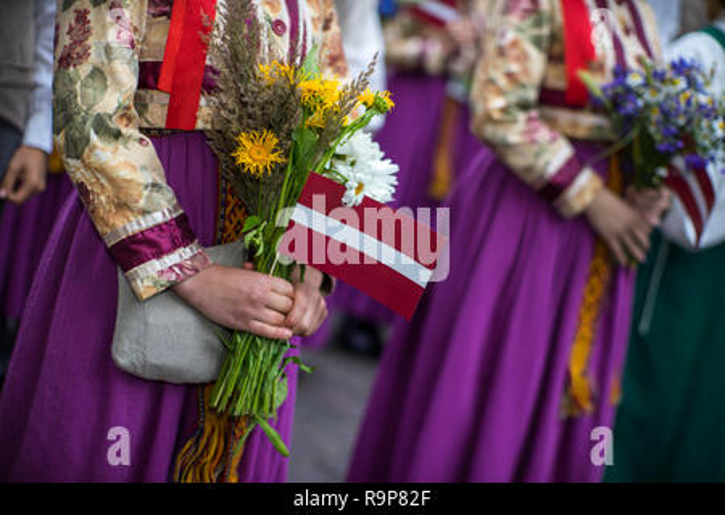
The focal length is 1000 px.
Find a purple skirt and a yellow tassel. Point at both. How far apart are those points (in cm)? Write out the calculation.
Purple skirt: pixel (495, 346), depth ≈ 207.7 cm
Yellow tassel: pixel (216, 425), depth ≈ 140.0 cm
Offset across the image ≈ 48.1 cm
Depth offset = 207.7 − 140.0 = 67.7 cm
Total distance = √(offset across the image² + depth offset²) = √(48.1² + 67.7²) = 83.0 cm
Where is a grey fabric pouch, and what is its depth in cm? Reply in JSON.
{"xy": [169, 332], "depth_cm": 130.6}
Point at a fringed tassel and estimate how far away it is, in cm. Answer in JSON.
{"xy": [588, 317], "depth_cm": 208.6}
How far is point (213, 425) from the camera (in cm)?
140.1
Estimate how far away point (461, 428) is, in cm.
204.1
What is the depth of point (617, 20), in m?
1.997
